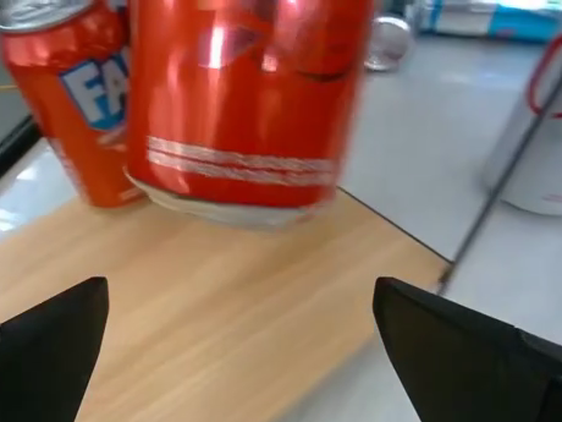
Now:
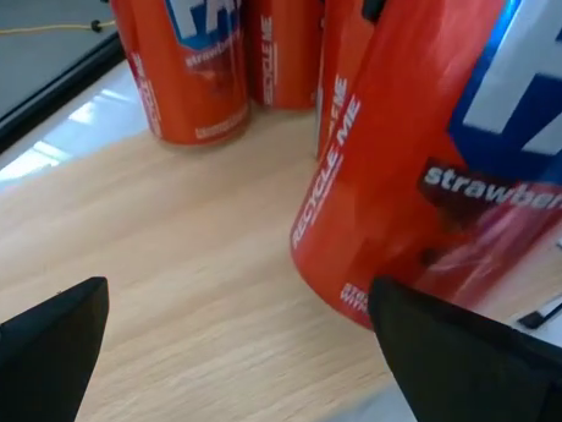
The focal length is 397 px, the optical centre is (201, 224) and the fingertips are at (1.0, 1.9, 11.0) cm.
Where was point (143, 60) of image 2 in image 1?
[60, 142]
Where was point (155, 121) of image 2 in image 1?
[82, 190]
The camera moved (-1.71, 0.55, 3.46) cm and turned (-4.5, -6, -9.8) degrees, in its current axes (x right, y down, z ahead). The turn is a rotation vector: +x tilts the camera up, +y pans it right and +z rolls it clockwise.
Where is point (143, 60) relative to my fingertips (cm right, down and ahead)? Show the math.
Same point in image 1: (60, 142)
Lens distortion: small
With the camera's turn undone = (60, 142) rotated by (4.5, 6, 9.8) degrees = (121, 93)
Parallax in y = 93 - 60 = 33 px
Pixels from centre = 93 - 224 = -131 px
Depth = (focal length * move down - pixels from centre * move ahead) / parallax = (397 * 0.55 - (-131) * 3.46) / 33 = (218.35 - (-453.26)) / 33 = 671.61 / 33 = 20.4 cm
Right of the camera = (x - centre x) * depth / focal length = (143 - 201) * 20.4 / 397 = -3.0 cm
Down from the camera = (y - centre y) * depth / focal length = (60 - 224) * 20.4 / 397 = -8.4 cm
Offset = (right, down, depth) - fingertips = (-3.0, -8.4, 20.4) - (1.0, 1.9, 11.0) = (-4.0, -10.3, 9.4) cm
Between the fingers? no
